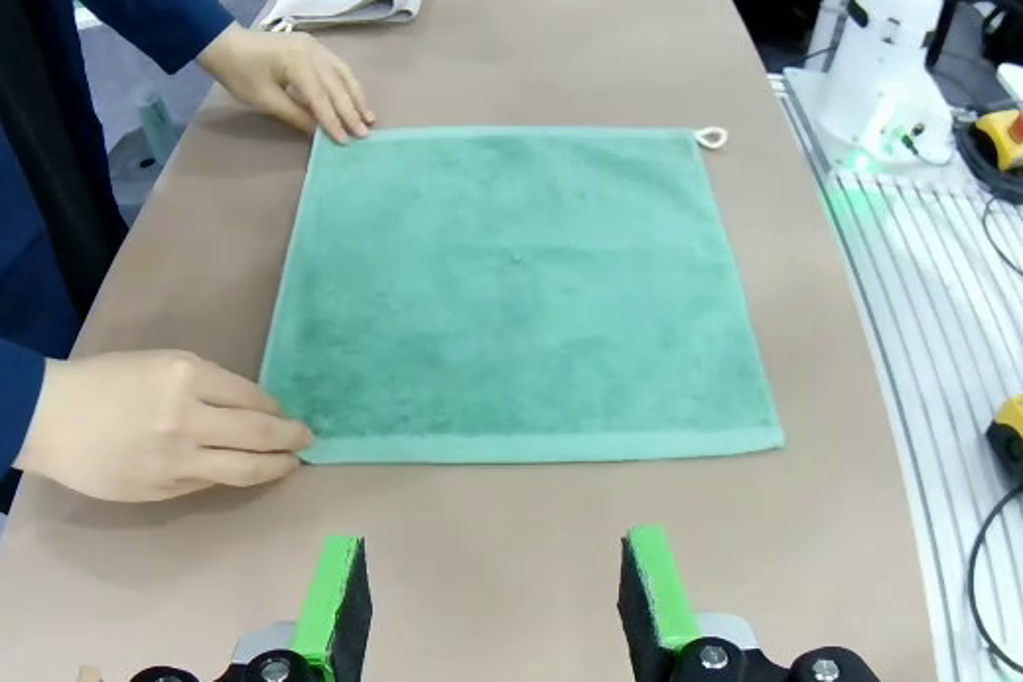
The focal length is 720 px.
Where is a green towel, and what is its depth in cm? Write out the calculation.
Location: (503, 294)
Edges: (278, 295), (742, 295)
Size in pixels = 742 - 278 = 464 px
True size ≈ 34.1 cm
Distance from the camera = focal length × true size / size in pixels = 720 × 34.1 / 464 = 52.9 cm
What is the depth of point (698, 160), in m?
0.596
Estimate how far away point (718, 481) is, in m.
0.418
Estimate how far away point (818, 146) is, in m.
0.829
